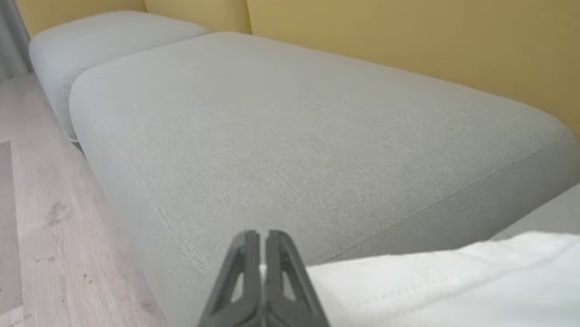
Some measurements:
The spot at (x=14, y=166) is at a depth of 1591 millimeters.
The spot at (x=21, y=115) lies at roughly 2135 millimeters from the camera.
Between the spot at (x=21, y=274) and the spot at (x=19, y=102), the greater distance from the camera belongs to the spot at (x=19, y=102).
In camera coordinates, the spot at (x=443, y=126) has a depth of 595 millimeters.
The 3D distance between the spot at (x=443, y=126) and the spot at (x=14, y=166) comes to 1589 millimeters.
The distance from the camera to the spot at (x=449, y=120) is 609 millimeters.
